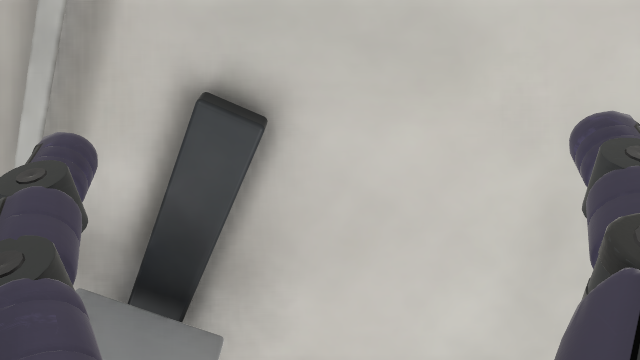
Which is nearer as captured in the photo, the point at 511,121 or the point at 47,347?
the point at 47,347

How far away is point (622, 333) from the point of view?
0.066 meters

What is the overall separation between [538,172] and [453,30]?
0.067m

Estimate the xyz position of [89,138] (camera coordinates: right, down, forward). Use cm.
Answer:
(-9.0, -1.6, 18.7)

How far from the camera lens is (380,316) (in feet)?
0.744

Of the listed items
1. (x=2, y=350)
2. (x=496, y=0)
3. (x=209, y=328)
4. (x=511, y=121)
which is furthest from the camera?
(x=209, y=328)

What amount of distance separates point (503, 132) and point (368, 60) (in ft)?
0.190

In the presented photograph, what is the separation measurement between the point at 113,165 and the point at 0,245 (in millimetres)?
105

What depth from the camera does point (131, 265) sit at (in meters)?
0.218

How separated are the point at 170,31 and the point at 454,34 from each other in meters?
0.097

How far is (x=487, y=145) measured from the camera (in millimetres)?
181

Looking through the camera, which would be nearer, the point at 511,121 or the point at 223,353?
the point at 511,121

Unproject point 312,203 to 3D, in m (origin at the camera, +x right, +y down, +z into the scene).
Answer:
(-0.003, 0.010, 0.197)

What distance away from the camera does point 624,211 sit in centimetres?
9.2

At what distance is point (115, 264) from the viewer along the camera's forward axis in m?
0.218

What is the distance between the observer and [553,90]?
6.69 inches

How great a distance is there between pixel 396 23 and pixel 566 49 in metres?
0.059

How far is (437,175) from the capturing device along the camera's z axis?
18.9 cm

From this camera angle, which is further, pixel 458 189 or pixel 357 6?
pixel 458 189

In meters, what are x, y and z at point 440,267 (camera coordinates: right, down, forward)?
(0.053, 0.039, 0.211)

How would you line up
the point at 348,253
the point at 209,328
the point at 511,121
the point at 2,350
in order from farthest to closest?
the point at 209,328
the point at 348,253
the point at 511,121
the point at 2,350

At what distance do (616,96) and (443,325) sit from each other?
12.4 centimetres

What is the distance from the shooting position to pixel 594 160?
0.116 m
